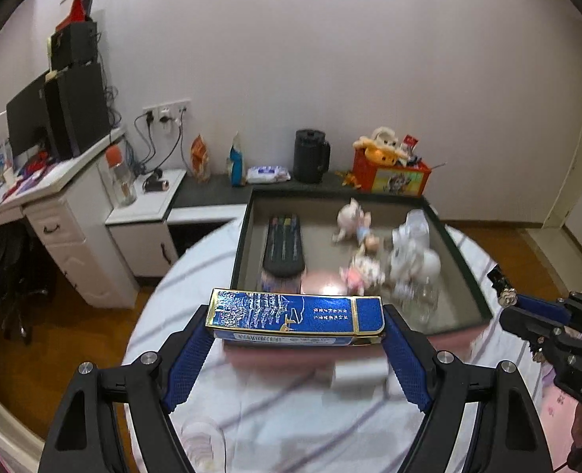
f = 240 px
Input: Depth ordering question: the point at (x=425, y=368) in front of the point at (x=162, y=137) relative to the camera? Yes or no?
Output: yes
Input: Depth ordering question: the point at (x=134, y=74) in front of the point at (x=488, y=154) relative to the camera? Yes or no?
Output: yes
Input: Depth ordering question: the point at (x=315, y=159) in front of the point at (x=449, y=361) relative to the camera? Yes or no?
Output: no
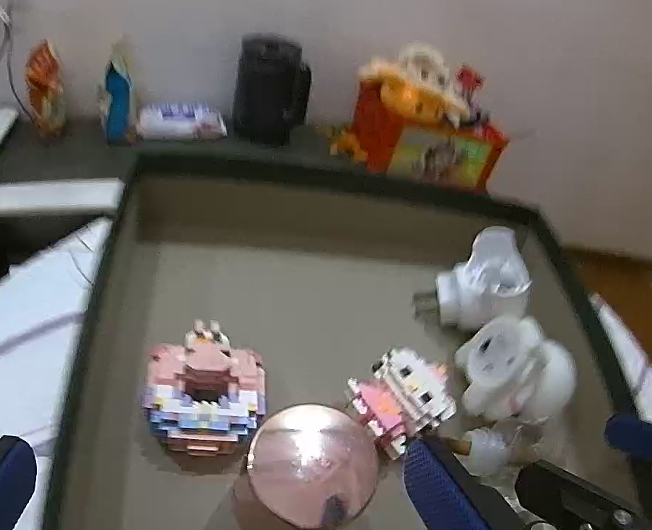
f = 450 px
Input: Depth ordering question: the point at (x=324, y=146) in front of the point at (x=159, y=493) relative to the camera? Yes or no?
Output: no
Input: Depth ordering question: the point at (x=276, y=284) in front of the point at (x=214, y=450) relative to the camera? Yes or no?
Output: no
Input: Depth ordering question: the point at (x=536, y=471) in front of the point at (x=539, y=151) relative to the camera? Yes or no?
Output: yes
